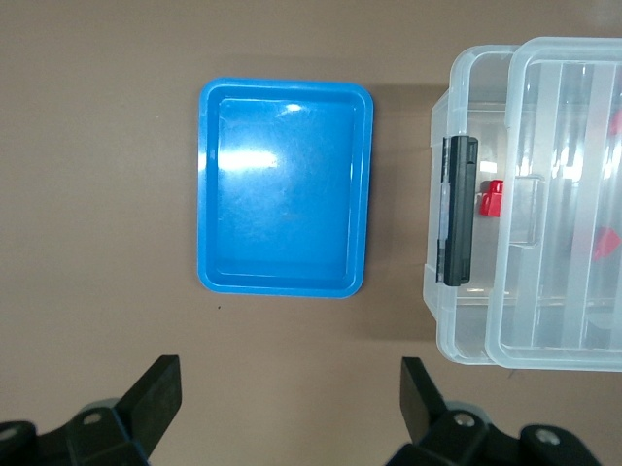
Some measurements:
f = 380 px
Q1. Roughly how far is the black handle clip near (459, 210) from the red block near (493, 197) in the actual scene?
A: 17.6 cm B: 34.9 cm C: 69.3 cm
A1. A

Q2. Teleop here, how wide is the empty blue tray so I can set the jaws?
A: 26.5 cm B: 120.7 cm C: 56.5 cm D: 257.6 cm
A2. A

